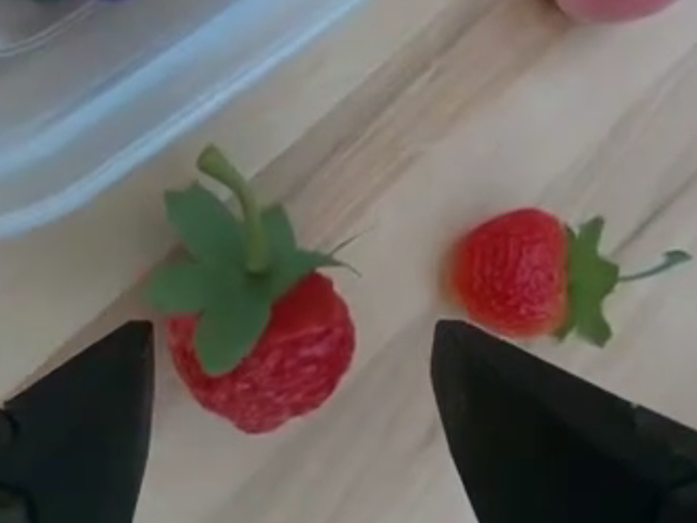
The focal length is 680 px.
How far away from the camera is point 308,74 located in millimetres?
130

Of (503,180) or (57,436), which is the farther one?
(503,180)

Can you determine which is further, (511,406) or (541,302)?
(541,302)

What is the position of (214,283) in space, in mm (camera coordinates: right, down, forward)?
(-23, 4, 113)

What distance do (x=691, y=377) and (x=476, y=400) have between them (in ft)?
0.391

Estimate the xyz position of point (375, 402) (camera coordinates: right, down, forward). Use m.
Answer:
(0.005, 0.030, 0.148)

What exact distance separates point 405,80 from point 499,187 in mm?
33

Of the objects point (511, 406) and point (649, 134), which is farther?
point (649, 134)

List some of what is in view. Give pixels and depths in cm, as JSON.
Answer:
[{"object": "red strawberry", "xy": [264, 342], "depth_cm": 11.1}]

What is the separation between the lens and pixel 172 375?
12.7cm

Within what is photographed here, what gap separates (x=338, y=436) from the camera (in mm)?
145

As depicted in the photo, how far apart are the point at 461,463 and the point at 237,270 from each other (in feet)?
0.151

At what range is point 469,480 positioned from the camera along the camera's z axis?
0.099 meters

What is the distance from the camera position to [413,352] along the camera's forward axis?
0.150 m

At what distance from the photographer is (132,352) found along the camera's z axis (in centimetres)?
8.9

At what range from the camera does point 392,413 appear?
150 mm

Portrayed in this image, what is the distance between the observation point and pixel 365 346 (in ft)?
0.475

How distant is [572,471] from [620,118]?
113 millimetres
